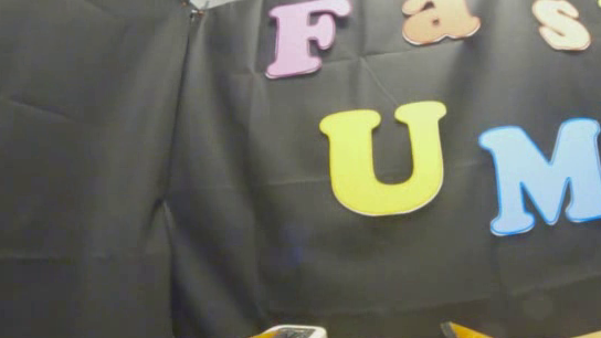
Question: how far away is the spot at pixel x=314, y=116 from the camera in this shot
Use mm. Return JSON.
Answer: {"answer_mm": 1030}

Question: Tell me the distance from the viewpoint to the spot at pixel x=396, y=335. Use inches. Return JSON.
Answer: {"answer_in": 32.7}

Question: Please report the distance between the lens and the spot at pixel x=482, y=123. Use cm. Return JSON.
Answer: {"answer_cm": 86.3}

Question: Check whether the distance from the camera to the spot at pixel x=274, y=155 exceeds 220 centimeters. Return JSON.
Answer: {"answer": false}

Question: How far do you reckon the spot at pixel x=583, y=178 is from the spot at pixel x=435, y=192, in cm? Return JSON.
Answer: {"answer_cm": 43.1}

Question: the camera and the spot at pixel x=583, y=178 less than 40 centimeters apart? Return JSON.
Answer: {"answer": false}

